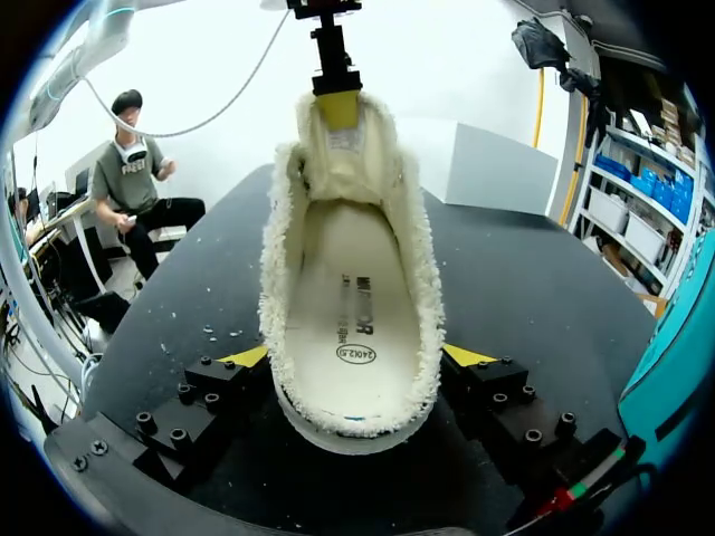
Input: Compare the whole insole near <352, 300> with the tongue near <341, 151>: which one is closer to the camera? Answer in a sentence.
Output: Of the whole insole near <352, 300> and the tongue near <341, 151>, nearest the camera position is the whole insole.
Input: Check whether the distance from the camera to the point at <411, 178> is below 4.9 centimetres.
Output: No
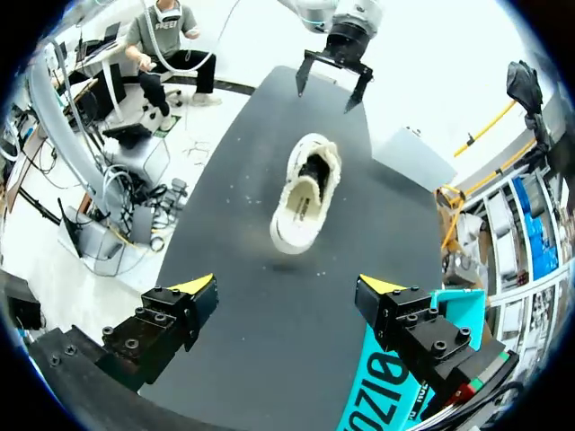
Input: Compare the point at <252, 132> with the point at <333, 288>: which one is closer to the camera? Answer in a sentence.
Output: Of the point at <252, 132> and the point at <333, 288>, nearest the camera position is the point at <333, 288>.
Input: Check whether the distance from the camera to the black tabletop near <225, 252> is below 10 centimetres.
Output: No
